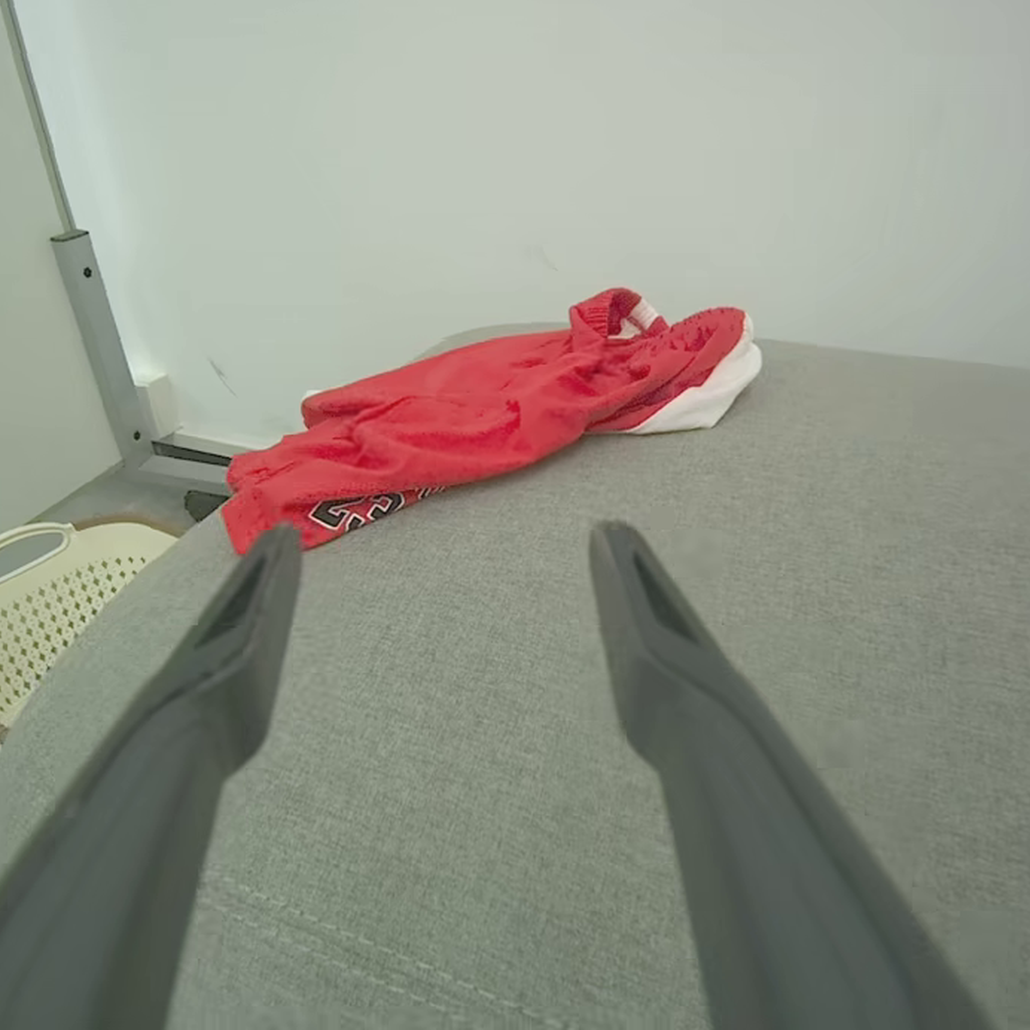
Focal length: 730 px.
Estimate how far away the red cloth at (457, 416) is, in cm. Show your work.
Real size ≈ 29.9 cm
Endpoints: (227, 503), (740, 310)
Size in the image = √((740 − 227)² + (503 − 310)²) = 548 px
Distance = focal length × real size ÷ size in the image = 730 × 29.9 ÷ 548 = 39.8 cm
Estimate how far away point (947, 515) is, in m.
0.30
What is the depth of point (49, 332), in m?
0.85
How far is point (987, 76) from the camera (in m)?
0.52
